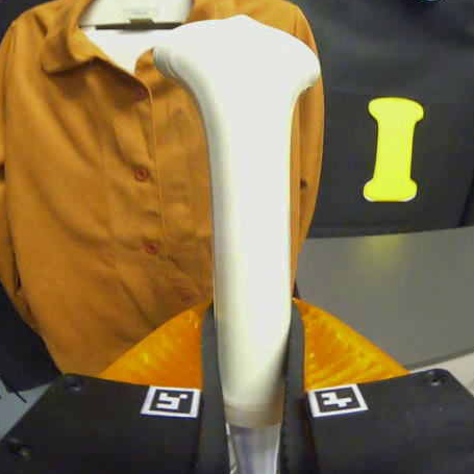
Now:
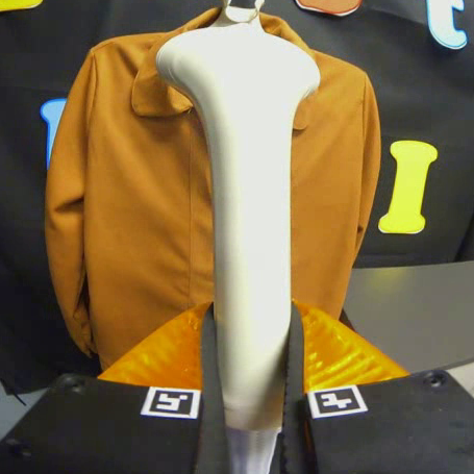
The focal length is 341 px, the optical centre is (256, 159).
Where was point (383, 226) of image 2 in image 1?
[369, 194]
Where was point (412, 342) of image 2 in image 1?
[378, 323]
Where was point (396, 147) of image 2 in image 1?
[375, 105]
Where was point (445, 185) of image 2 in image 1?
[437, 145]
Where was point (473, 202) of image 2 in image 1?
[471, 165]
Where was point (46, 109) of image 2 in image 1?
hidden
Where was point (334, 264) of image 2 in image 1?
hidden
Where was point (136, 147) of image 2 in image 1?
[49, 107]
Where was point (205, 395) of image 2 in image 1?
on the gripper
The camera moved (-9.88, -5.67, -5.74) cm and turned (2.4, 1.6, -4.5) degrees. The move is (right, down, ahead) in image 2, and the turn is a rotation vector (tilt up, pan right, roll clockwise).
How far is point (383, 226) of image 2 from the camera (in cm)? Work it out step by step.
In image 1: (369, 194)
Lens distortion: too large to triangulate
Estimated depth ≈ 91.3 cm
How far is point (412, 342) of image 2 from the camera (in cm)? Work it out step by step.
In image 1: (378, 323)
Lens distortion: too large to triangulate
Estimated depth ≈ 33.7 cm
